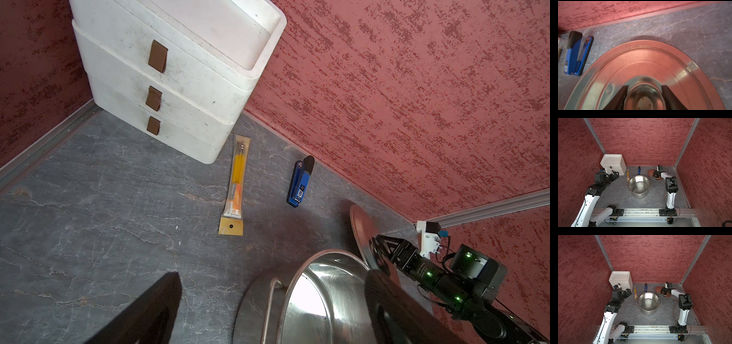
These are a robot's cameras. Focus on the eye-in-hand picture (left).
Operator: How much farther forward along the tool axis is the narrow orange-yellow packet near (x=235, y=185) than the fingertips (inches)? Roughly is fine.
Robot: Around 13 in.
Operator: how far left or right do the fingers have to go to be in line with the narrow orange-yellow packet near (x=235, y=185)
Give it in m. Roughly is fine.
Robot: Left: 0.09 m.
